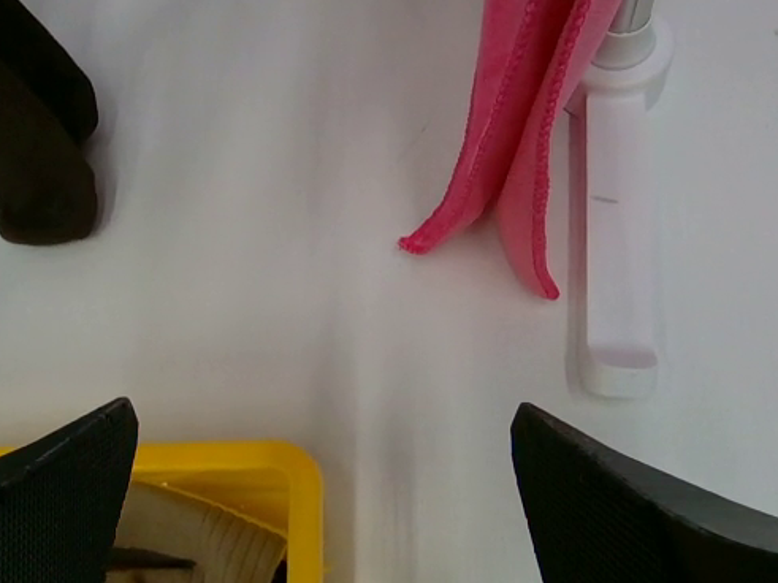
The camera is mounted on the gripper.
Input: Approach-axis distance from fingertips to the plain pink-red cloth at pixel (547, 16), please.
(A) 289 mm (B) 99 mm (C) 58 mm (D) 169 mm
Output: (B) 99 mm
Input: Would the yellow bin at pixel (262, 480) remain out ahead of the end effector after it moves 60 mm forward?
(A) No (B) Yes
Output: (A) No
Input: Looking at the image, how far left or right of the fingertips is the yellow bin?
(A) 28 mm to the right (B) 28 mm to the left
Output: (B) 28 mm to the left
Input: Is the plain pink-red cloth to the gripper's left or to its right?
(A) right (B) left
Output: (A) right
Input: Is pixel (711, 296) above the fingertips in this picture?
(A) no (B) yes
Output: (B) yes
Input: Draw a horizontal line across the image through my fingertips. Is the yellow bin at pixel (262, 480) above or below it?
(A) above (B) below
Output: (B) below
